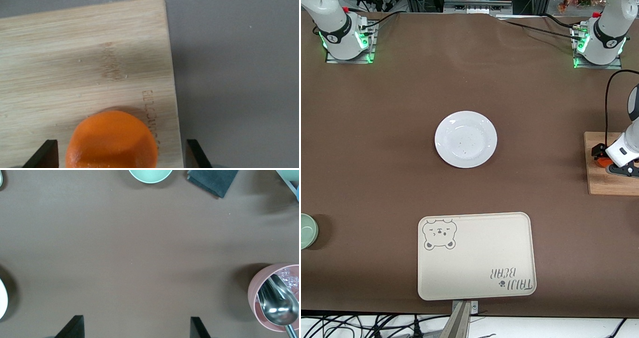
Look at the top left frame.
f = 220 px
Say whether the wooden cutting board seen at column 39, row 71 is less than 50 millimeters from the pincer tips.
[A] No [B] Yes
A
Say whether the orange seen at column 112, row 152 is less than 30 millimeters from the pincer tips.
[A] Yes [B] No
A
